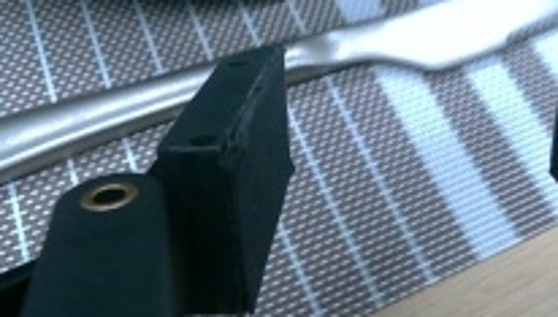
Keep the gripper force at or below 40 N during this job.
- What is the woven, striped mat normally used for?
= Protecting the table under a place setting
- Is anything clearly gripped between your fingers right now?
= No, nothing clearly gripped
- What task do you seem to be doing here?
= Handling or arranging cutlery
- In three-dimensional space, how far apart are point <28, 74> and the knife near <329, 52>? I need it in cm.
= 7.2
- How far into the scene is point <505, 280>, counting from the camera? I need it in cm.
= 12.3
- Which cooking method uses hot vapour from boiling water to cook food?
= Steaming
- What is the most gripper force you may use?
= You may use at most 40 N.
